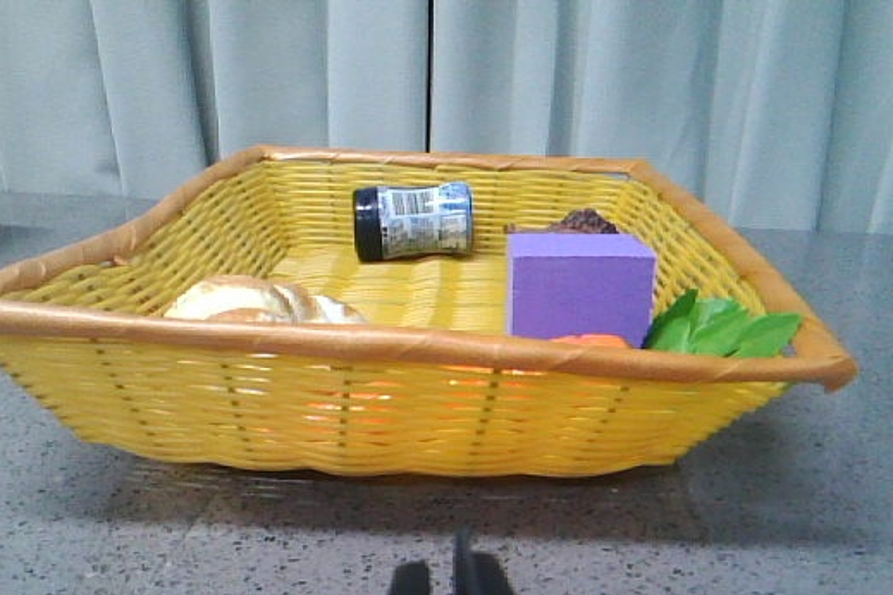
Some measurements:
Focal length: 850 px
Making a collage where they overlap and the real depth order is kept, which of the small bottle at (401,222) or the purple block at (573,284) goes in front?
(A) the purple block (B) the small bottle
A
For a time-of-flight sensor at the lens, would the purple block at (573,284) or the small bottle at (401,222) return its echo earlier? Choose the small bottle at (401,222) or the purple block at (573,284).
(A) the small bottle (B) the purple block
B
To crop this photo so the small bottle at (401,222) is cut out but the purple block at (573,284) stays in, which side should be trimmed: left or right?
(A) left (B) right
A
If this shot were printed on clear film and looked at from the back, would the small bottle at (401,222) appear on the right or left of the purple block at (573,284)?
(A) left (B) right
B
